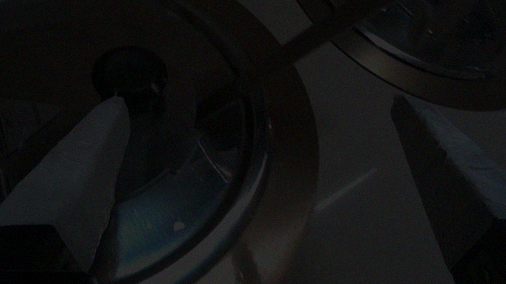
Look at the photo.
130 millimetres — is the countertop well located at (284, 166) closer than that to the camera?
No
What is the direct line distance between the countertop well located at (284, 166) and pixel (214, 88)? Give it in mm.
Approx. 72 millimetres
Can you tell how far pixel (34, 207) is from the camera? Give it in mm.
Approx. 78 millimetres
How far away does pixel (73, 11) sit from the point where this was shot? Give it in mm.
Approx. 239 millimetres
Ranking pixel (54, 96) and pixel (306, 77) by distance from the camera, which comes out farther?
Pixel (306, 77)
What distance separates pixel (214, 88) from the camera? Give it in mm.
Approx. 242 millimetres
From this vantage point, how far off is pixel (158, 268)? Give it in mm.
Approx. 177 millimetres
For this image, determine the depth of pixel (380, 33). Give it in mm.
Approx. 327 millimetres
